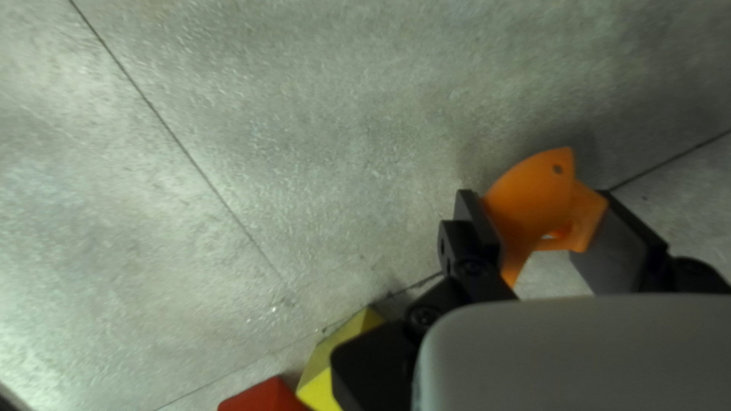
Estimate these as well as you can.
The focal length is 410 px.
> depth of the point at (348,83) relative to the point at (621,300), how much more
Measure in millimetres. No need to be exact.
Estimated 78mm.
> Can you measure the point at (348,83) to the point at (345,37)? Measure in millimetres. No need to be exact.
My estimate is 17mm.
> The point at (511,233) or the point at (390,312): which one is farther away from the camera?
The point at (390,312) is the more distant one.
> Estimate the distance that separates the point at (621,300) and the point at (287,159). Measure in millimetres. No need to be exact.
Just about 129mm.
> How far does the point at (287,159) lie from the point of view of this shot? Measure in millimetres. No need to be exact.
The depth is 170mm.
